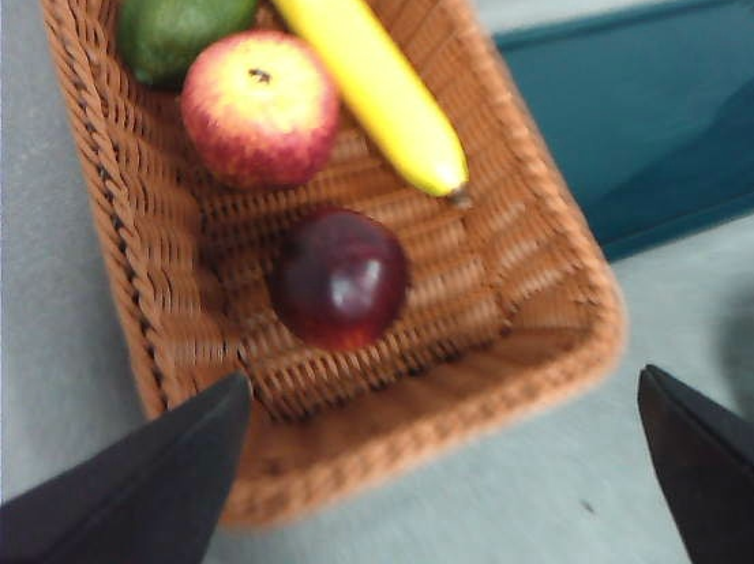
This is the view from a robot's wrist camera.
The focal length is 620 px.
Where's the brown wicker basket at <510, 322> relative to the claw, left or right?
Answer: right
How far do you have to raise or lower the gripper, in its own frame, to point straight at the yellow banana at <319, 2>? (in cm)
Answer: 7.3 cm up
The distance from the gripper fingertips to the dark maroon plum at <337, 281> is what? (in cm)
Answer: 13.2 cm
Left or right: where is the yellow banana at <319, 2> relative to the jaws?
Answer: left
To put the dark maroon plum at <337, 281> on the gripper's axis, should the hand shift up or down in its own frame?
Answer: down
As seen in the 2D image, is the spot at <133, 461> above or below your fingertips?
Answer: below
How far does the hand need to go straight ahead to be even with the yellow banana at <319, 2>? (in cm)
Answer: 22.4 cm
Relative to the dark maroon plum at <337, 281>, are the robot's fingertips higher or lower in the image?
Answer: lower
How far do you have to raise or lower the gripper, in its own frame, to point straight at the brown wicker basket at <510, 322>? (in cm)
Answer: 8.2 cm down
